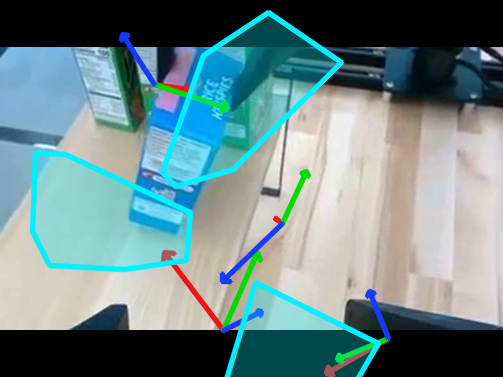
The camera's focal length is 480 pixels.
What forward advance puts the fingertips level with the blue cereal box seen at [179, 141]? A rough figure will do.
Approximately 19 centimeters
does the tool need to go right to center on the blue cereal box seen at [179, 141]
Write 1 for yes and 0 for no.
0
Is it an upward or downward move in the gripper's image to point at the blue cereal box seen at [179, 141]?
Up
